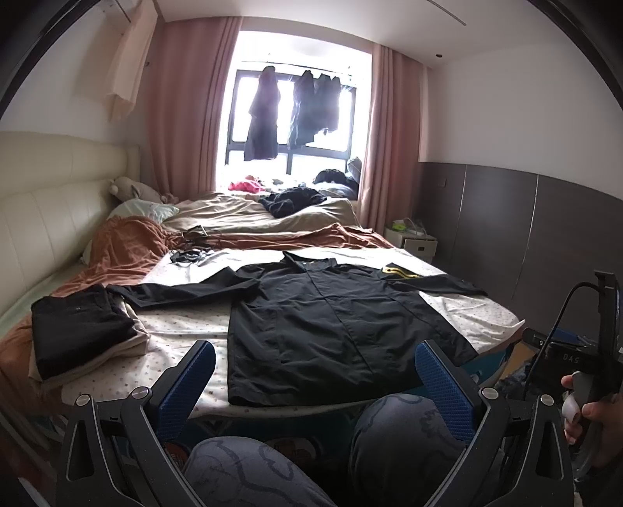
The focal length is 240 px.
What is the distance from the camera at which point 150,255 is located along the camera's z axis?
35.19 inches

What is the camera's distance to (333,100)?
192.2cm

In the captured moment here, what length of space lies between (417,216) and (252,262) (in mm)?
1882

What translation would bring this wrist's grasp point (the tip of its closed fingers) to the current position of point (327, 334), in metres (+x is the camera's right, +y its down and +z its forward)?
(0.033, 0.104, 0.388)

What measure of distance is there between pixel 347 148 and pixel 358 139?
0.607 ft

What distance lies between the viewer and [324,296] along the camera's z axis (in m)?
0.707

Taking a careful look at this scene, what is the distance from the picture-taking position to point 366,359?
1.486 ft

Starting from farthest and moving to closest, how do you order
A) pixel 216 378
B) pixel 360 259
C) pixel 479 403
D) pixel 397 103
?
pixel 397 103 → pixel 360 259 → pixel 216 378 → pixel 479 403

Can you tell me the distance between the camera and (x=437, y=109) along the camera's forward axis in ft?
5.722

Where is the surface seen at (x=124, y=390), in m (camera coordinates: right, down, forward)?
(-0.321, 0.202, 0.273)

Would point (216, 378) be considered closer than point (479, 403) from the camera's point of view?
No

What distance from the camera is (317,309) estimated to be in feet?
2.053

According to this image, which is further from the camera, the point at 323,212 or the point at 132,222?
the point at 323,212

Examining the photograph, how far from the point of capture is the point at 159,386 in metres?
0.071

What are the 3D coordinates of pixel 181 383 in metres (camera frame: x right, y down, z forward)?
(-0.052, 0.044, 0.077)

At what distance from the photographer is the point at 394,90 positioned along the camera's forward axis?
1659mm

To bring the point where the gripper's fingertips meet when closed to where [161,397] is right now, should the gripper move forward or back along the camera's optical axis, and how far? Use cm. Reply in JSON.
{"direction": "back", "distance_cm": 6.5}

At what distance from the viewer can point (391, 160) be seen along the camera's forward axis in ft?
6.247

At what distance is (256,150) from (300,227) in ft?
3.801

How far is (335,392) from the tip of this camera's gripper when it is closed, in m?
0.307

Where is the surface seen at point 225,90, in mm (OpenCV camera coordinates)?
(-682, -1411, 1378)

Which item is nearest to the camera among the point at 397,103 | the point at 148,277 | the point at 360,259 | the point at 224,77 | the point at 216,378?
the point at 216,378

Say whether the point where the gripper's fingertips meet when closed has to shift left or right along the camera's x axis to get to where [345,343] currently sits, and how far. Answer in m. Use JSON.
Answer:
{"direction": "right", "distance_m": 0.071}

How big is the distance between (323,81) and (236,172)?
1.376 metres

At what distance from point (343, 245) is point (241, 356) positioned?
3.195ft

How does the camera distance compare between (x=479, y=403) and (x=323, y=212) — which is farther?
(x=323, y=212)

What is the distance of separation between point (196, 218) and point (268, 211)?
0.537m
